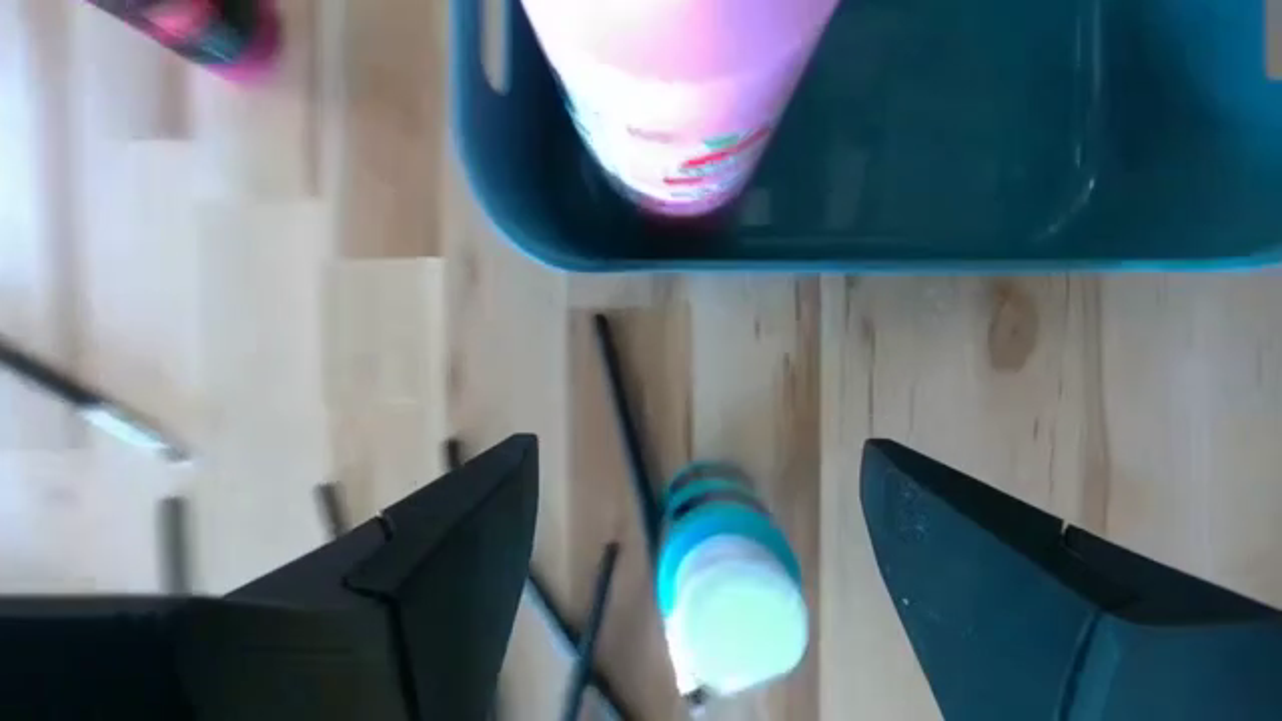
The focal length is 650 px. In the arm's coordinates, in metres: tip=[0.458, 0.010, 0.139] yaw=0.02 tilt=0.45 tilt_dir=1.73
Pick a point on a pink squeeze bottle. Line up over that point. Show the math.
Pink squeeze bottle: pixel (678, 69)
Spot straight below the gripper: (699, 455)
Error right in the image ≈ -0.003 m
Error up in the image ≈ 0.055 m
Image right, in the arm's axes = (cos(yaw), sin(yaw)) = (cos(0.02), sin(0.02)) = (1.000, 0.020)
Image up, in the arm's axes = (-sin(yaw), cos(yaw)) = (-0.020, 1.000)
Move = error right × image right + error up × image up = -0.003 × (1.000, 0.020) + 0.055 × (-0.020, 1.000) = (-0.004, 0.055) m
Goal = tip + move = (0.458, 0.010) + (-0.004, 0.055) = (0.454, 0.065) m
Length of the move = √((-0.004)² + 0.055²) = 0.055 m
Lined up before moving (within 0.02 m)? 0.055 ≥ 0.02, so no
